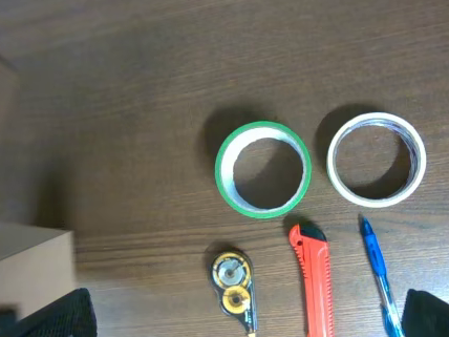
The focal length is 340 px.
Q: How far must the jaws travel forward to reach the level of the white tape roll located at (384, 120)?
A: Approx. 25.1 cm
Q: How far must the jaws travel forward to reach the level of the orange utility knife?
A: Approx. 21.0 cm
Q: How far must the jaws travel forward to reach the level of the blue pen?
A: Approx. 17.9 cm
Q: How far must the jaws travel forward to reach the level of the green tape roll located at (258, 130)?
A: Approx. 24.3 cm
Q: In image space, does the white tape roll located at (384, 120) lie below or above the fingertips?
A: Above
